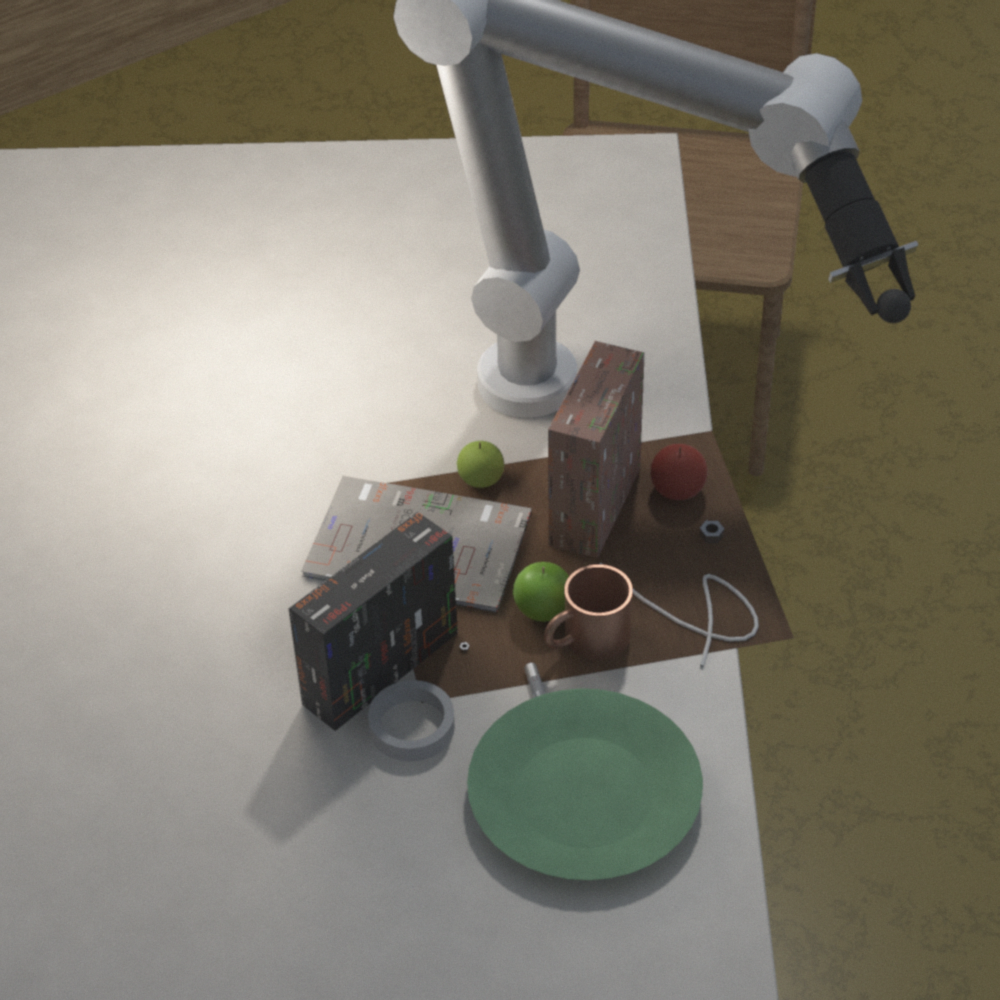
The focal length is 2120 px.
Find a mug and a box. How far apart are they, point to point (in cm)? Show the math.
Mug: at (595, 613), depth ≈ 243.3 cm
Box: at (374, 620), depth ≈ 236.4 cm
Gap across the image ≈ 25.0 cm
Depth gap = 243.3 - 236.4 = 6.9 cm
Total distance = √(gap across the image² + depth gap²) = √(25.0² + 6.9²) = 25.9 cm
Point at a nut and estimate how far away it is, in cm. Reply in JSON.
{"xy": [711, 536], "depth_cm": 260.5}
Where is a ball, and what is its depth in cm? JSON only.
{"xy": [893, 306], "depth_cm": 241.7}
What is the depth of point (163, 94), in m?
4.73
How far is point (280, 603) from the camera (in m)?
2.56
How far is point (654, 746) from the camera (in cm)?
238.5
